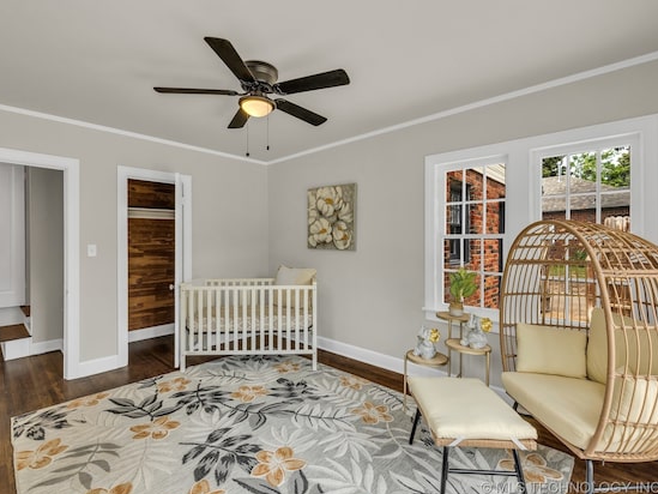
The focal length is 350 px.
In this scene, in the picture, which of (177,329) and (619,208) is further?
(177,329)

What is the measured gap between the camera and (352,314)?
3.91 meters

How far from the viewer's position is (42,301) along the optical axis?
3.87 metres

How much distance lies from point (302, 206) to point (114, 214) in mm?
2118

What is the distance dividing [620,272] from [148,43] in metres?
2.78

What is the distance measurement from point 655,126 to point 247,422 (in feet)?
10.8

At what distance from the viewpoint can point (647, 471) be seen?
6.85 feet

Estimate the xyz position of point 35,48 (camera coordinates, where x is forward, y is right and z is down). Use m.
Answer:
(2.01, -1.78, -1.20)

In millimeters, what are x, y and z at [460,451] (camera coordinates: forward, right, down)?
(2227, 832, 1298)

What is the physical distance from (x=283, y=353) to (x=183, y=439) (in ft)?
4.55

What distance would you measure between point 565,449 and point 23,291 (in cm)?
586

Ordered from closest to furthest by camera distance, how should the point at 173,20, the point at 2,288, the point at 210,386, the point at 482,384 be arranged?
the point at 173,20 → the point at 482,384 → the point at 210,386 → the point at 2,288

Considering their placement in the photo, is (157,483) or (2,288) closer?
(157,483)

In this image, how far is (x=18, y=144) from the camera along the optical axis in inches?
115

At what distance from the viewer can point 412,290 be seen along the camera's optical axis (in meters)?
3.38

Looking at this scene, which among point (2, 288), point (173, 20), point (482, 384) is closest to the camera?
point (173, 20)

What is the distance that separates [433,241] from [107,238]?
3237 millimetres

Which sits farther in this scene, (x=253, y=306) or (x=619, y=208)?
(x=253, y=306)

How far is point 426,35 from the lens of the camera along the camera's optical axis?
77.6 inches

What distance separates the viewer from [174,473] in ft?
6.32

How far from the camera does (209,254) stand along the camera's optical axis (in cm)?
431

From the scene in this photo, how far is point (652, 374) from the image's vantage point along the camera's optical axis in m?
1.90

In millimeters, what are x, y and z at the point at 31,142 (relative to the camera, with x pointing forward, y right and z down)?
(2995, -2673, -941)
